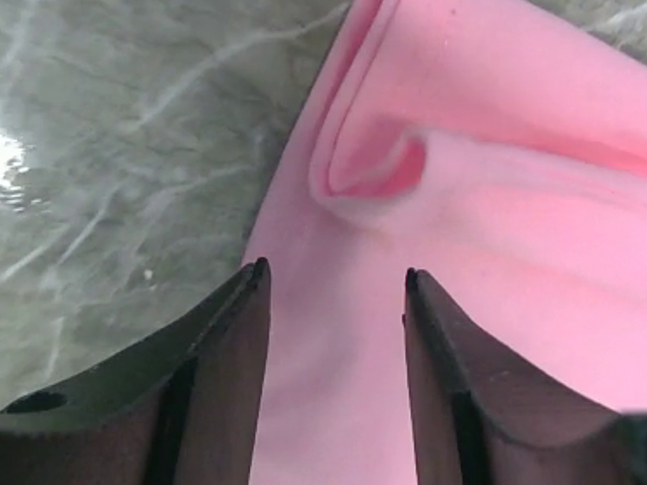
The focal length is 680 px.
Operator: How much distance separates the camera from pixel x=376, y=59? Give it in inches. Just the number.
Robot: 7.4
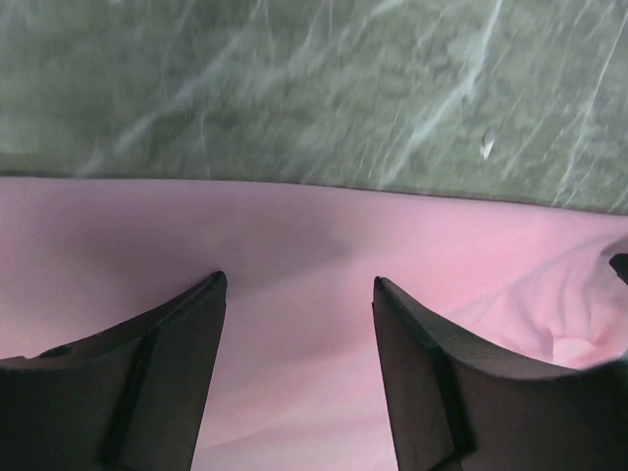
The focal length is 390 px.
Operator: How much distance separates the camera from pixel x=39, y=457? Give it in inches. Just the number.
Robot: 2.2
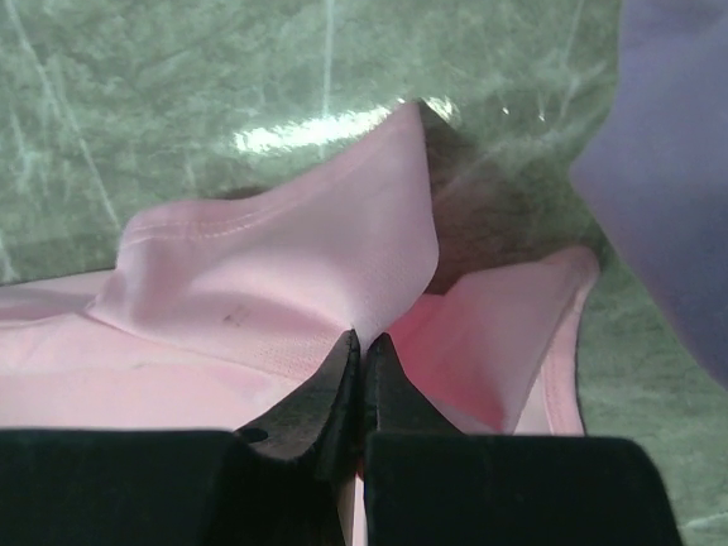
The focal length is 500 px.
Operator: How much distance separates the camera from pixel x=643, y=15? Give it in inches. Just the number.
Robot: 6.0
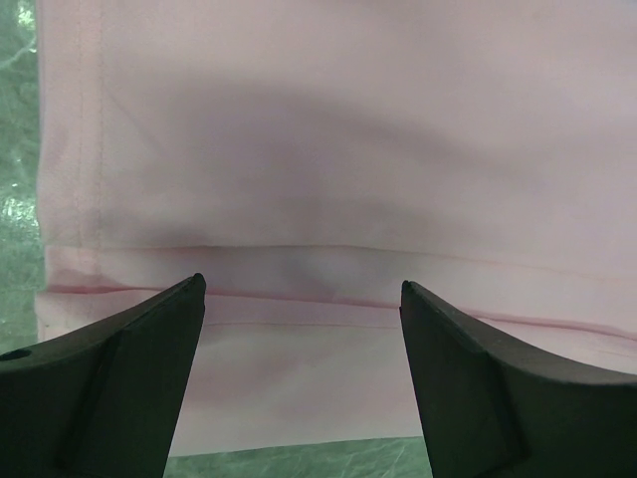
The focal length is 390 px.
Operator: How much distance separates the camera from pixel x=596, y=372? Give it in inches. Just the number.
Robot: 2.5
